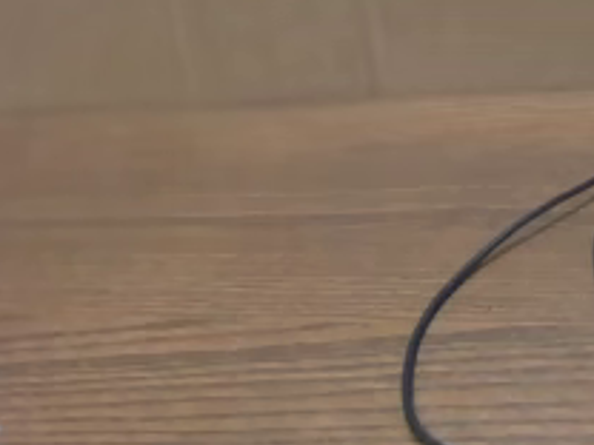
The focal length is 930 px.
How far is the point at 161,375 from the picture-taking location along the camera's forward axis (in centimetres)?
42.8

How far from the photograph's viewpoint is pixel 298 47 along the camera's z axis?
0.653 meters

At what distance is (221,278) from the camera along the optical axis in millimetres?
486

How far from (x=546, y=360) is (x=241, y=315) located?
0.488ft

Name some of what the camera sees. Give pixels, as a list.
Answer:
- shorter cable (426, 326)

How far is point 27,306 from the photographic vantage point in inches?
19.61

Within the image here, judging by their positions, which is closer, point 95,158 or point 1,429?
point 1,429

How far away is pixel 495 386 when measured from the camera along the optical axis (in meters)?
0.375

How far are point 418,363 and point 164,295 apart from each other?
147 millimetres

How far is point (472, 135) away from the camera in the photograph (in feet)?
1.877

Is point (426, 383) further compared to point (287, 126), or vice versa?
point (287, 126)

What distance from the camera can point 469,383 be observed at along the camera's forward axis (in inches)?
14.96

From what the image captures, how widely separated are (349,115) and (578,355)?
29.4cm

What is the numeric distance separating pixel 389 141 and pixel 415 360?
217mm

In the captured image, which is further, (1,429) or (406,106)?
(406,106)

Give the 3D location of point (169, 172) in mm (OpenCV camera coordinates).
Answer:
(-79, -33, 607)

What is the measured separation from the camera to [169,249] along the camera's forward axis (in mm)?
522

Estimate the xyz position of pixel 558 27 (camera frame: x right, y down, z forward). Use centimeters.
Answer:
(17.2, -12.8, 58.6)
